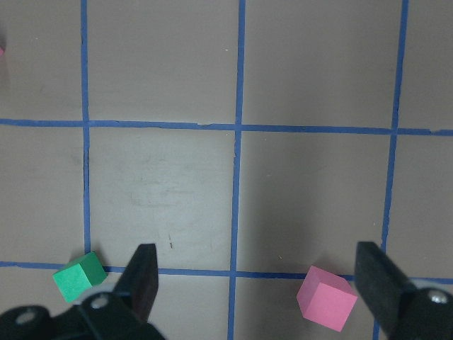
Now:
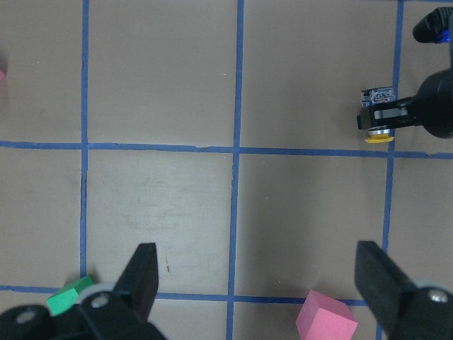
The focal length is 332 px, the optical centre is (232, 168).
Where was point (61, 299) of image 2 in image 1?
[67, 275]
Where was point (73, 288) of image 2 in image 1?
[78, 264]
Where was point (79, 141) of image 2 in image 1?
[80, 118]
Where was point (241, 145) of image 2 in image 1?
[242, 122]
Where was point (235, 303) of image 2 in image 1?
[237, 278]
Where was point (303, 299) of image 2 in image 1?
[304, 274]
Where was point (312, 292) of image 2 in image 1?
[313, 268]
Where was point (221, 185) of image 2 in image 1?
[223, 162]
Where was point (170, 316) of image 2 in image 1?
[173, 291]
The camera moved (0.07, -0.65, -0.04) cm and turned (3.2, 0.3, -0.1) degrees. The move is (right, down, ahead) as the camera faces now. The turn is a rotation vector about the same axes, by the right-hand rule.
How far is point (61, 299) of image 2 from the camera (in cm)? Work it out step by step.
In image 1: (67, 275)
Lens distortion: small
With the camera's turn undone = (67, 275) rotated by (-3.2, -0.3, 0.1) degrees = (61, 296)
Shift in y = 296 - 299 = -3 px, too small to triangulate
Depth ≈ 48.8 cm
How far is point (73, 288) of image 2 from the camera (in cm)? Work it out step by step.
In image 1: (78, 264)
Lens distortion: small
With the camera's turn undone = (78, 264) rotated by (-3.2, -0.3, 0.1) degrees = (73, 284)
Shift in y = 284 - 288 = -4 px, too small to triangulate
Depth ≈ 48.9 cm
